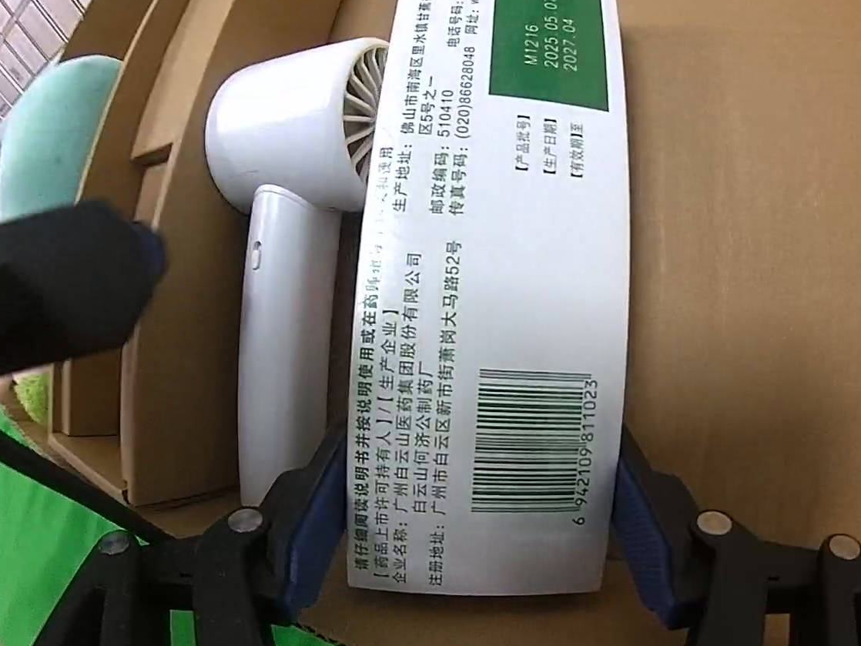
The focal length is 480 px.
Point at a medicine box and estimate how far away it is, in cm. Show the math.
Position in the image: (498, 263)
Edge pixels: (358, 258), (629, 273)
Span in pixels = √((629 - 358)² + (273 - 258)²) = 271 px
Real span ≈ 6.0 cm
Distance from the camera = focal length · real span / span in pixels = 480 · 6.0 / 271 = 10.6 cm
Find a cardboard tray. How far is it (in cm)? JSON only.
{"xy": [860, 155], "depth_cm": 10.6}
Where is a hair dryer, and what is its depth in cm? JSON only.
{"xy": [290, 202], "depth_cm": 12.5}
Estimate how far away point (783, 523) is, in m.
0.102
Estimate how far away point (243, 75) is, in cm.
12.3
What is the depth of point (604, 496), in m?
0.096
